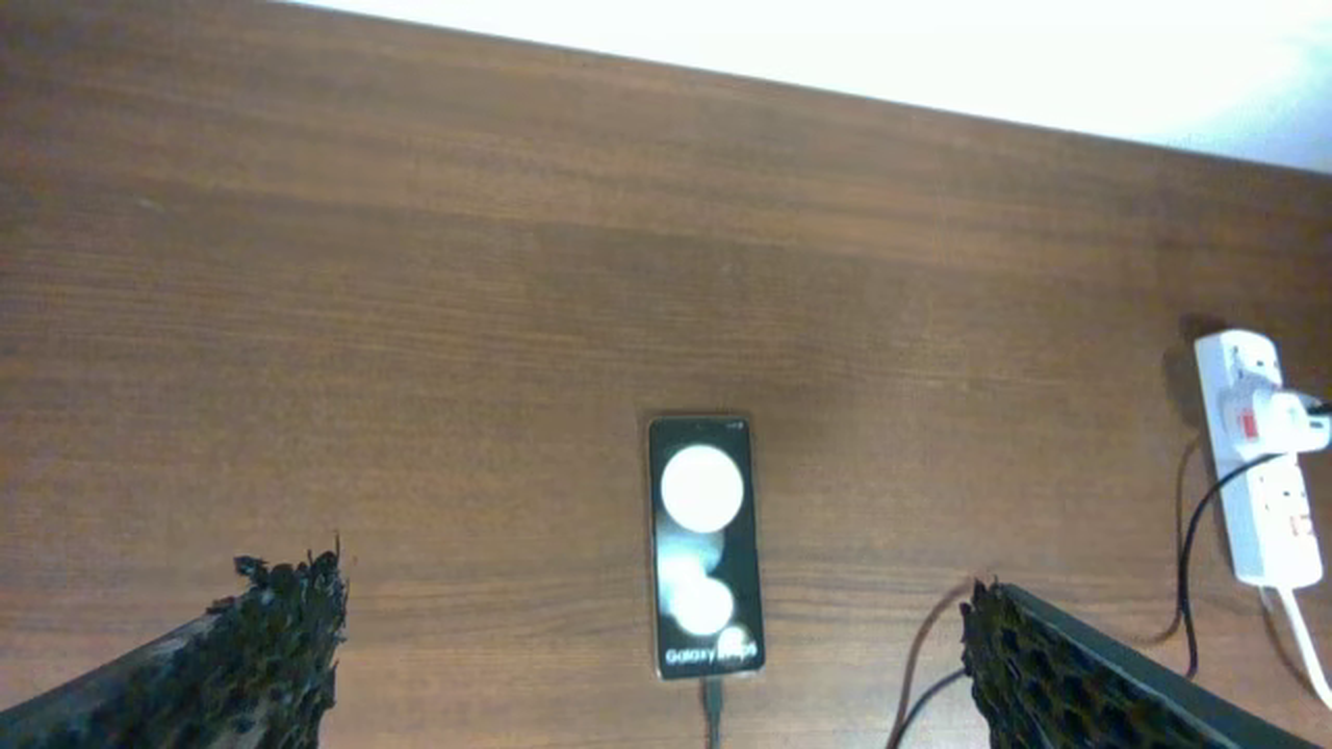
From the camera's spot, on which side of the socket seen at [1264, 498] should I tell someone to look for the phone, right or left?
left
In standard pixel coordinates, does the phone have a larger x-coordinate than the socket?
no
